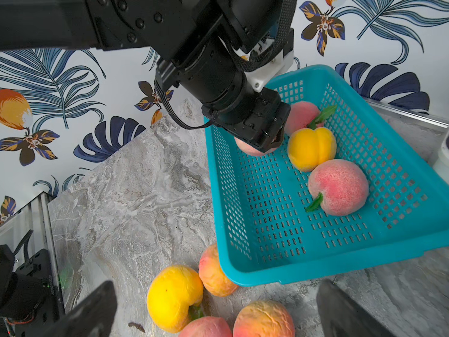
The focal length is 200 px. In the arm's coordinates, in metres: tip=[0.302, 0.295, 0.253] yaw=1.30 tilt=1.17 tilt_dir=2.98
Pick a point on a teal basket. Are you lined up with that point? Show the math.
Teal basket: at (331, 265)
Going straight down, the gripper lands at: (257, 330)
Offset right in the image ≈ 0.085 m
Offset up in the image ≈ 0.046 m
Image right, in the arm's axes = (cos(yaw), sin(yaw)) = (cos(1.30), sin(1.30)) = (0.267, 0.964)
Image up, in the arm's axes = (-sin(yaw), cos(yaw)) = (-0.964, 0.267)
Move = offset right × image right + offset up × image up = 0.085 × (0.267, 0.964) + 0.046 × (-0.964, 0.267) = (-0.022, 0.094) m
Goal = tip + move = (0.302, 0.295) + (-0.022, 0.094) = (0.280, 0.389) m
Length of the move = √((-0.022)² + 0.094²) = 0.097 m
Lined up (within 0.02 m)? 0.097 ≥ 0.02, so no
